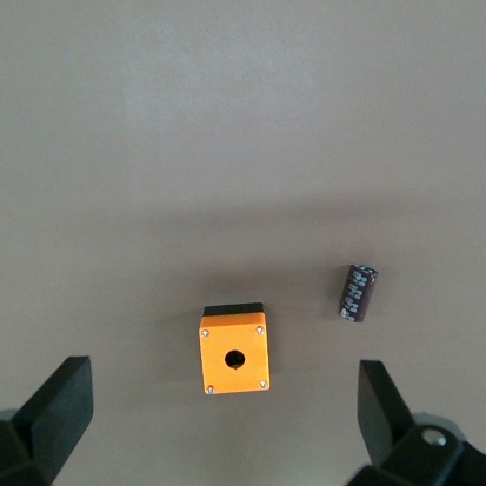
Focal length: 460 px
Prompt: Please report the distance between the lens and the small black cylinder.
A. 52.7 cm
B. 11.0 cm
C. 115.1 cm
D. 24.1 cm
Response: A

Prompt: Do you know how wide the small black cylinder is?
A. 0.8 cm
B. 1.6 cm
C. 0.4 cm
D. 3.2 cm
Response: D

Prompt: How long would the small black cylinder be if I held it up to a ruler?
A. 6.8 cm
B. 3.3 cm
Response: A

